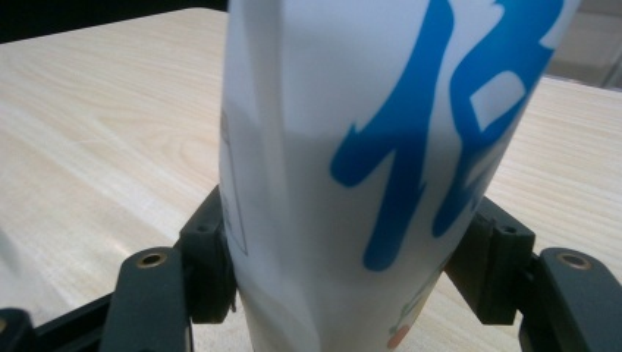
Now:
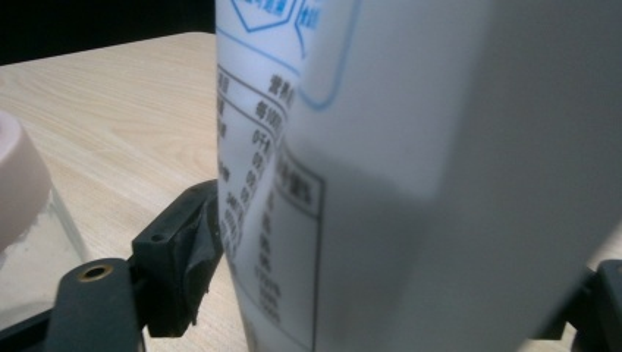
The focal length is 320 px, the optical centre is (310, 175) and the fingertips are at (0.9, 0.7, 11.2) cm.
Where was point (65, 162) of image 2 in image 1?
[47, 153]
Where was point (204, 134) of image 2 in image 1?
[193, 124]
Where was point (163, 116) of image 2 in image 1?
[153, 103]
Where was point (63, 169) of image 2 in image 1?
[45, 161]
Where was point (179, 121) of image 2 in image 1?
[169, 108]
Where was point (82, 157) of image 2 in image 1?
[65, 148]
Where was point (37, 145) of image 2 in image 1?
[21, 134]
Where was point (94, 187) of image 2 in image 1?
[74, 182]
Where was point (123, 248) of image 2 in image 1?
[97, 253]
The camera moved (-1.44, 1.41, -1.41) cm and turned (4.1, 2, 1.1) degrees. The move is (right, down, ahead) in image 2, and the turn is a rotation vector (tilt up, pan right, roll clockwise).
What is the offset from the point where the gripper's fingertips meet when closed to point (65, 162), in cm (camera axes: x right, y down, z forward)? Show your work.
Same point in image 1: (47, 153)
Lens distortion: small
Without the rotation = (47, 153) rotated by (-4.1, -2, -1.1) degrees = (28, 181)
Disparity in x = 28 - 65 = -37 px
Pixels from centre = 28 - 310 = -282 px
Depth = (focal length * move right - pixels from centre * move ahead) / disparity = (320 * (-1.44) - (-282) * (-1.41)) / (-37) = (-460.8 - 397.62) / (-37) = -858.42 / (-37) = 23.2 cm
Right of the camera ≈ -18.0 cm
Down from the camera ≈ -1.0 cm
Offset = (right, down, depth) - fingertips = (-18.0, -1.0, 23.2) - (0.9, 0.7, 11.2) = (-18.9, -1.7, 12.0) cm
Is that point where the fingertips would close? no
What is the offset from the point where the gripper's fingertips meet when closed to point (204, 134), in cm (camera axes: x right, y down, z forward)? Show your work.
Same point in image 1: (193, 124)
Lens distortion: small
Without the rotation = (193, 124) rotated by (-4.1, -2, -1.1) degrees = (180, 149)
Disparity in x = 180 - 204 = -24 px
Pixels from centre = 180 - 310 = -130 px
Depth = (focal length * move right - pixels from centre * move ahead) / disparity = (320 * (-1.44) - (-130) * (-1.41)) / (-24) = (-460.8 - 183.3) / (-24) = -644.1 / (-24) = 26.8 cm
Right of the camera = (x - centre x) * depth / focal length = (204 - 310) * 26.8 / 320 = -8.9 cm
Down from the camera = (y - centre y) * depth / focal length = (134 - 175) * 26.8 / 320 = -3.4 cm
Offset = (right, down, depth) - fingertips = (-8.9, -3.4, 26.8) - (0.9, 0.7, 11.2) = (-9.8, -4.1, 15.6) cm
Is that point where the fingertips would close? no
